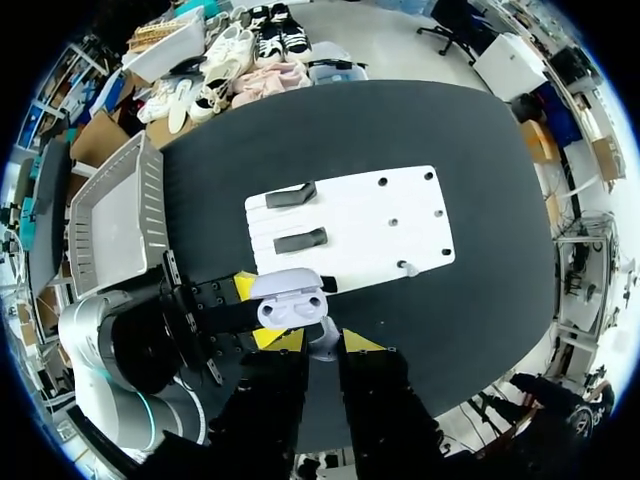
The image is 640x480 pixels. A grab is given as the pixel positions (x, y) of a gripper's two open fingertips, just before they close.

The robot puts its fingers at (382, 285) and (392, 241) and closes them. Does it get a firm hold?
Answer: No

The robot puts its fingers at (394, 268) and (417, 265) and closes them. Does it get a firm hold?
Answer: Yes

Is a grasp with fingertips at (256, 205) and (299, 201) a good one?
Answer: No

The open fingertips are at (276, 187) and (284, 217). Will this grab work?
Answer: Yes

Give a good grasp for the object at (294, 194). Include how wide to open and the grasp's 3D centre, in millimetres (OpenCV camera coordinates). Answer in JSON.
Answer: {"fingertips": [[289, 184], [295, 213]], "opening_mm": 43, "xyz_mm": [-43, -71, 279]}

